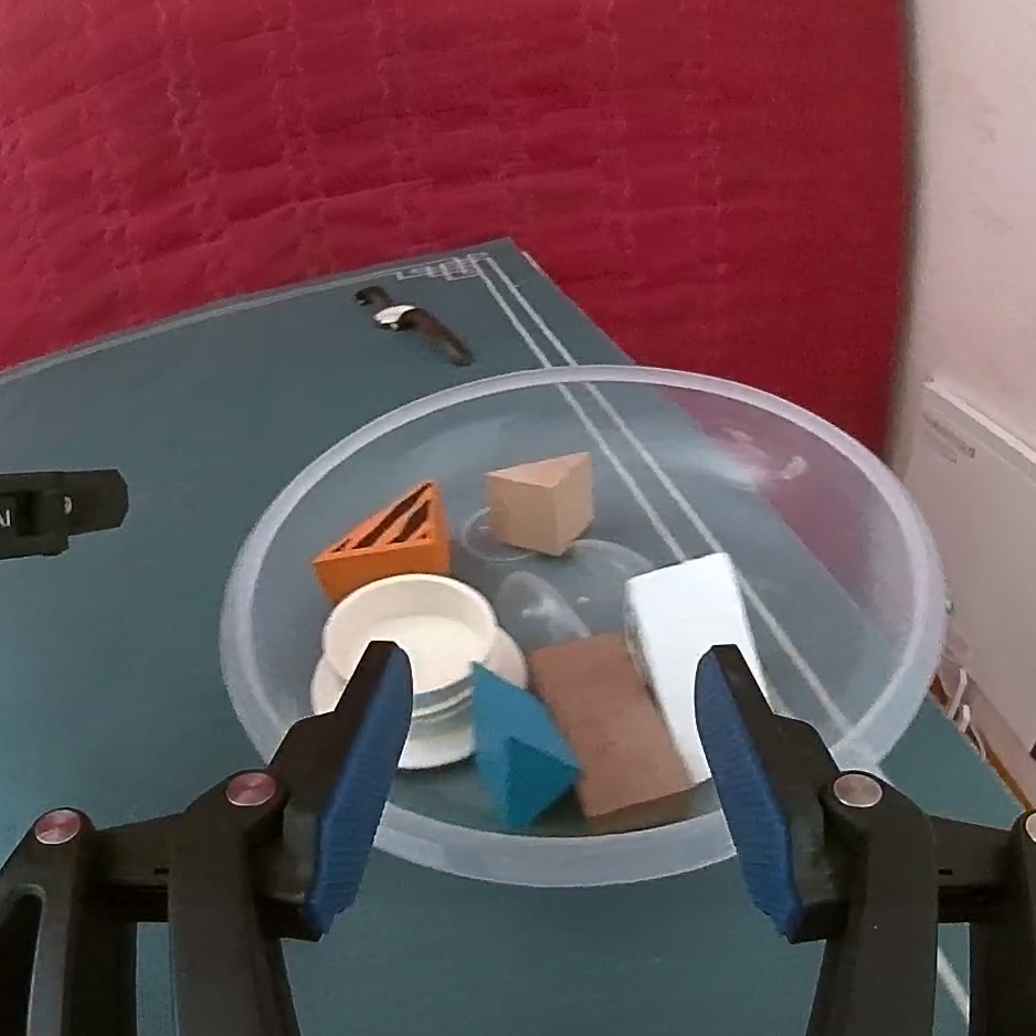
Q: With a depth crop keeping only points closer than some threshold, which of the tan wedge @ <542, 510> or the blue wedge @ <520, 753> could be kept while the other is removed?
A: the blue wedge
Q: Of the statements the tan wedge @ <542, 510> is nearer or the blue wedge @ <520, 753> is nearer, regarding closeness to the lens, which one is an error?
A: the tan wedge is nearer
Q: For a loop over y counting down from height-1 in top-left-origin pixel coordinates, which is reached first, the blue wedge @ <520, 753> or the tan wedge @ <542, 510>?
A: the blue wedge
